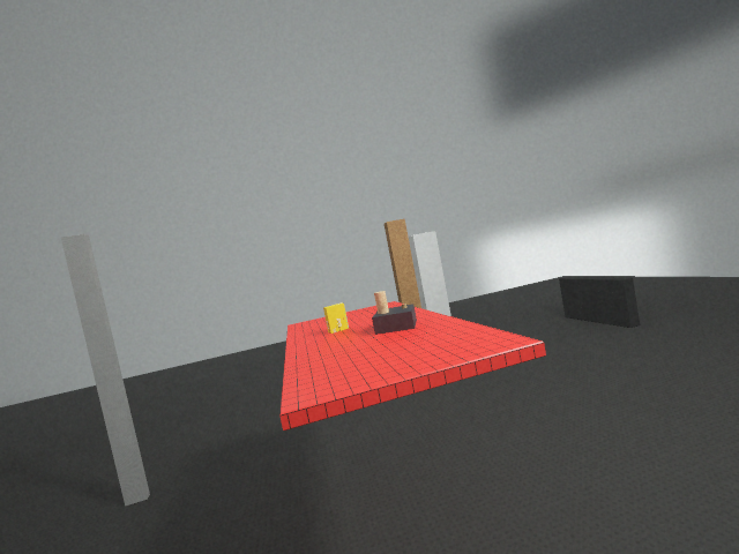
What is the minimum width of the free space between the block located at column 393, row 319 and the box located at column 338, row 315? ~0.122 meters
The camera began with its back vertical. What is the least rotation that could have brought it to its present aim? ~3 degrees
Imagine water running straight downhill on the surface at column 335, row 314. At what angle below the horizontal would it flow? ~90 degrees
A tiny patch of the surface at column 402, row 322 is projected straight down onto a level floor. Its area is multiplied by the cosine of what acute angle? ~90 degrees
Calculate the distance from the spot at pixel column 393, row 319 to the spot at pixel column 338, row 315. ~0.245 meters
